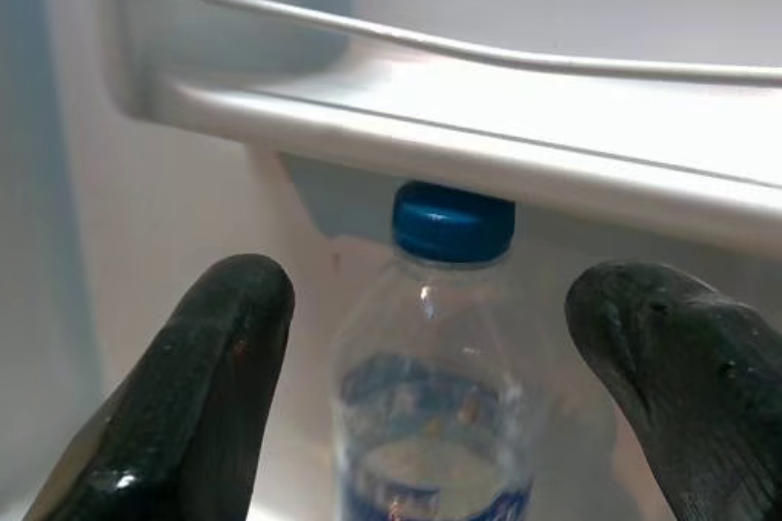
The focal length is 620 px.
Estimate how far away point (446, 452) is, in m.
0.158
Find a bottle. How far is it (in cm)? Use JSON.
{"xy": [438, 394], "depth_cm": 15.5}
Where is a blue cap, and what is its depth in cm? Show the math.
Location: (441, 225)
Edge pixels: (394, 214), (511, 238)
Apparent span = √((511 − 394)² + (238 − 214)²) = 119 px
True span ≈ 2.8 cm
Distance from the camera = focal length × true span ÷ apparent span = 620 × 2.8 ÷ 119 = 14.6 cm
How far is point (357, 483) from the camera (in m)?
0.171
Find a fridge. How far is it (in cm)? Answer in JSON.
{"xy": [157, 83], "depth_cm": 16.2}
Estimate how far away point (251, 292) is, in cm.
8.6
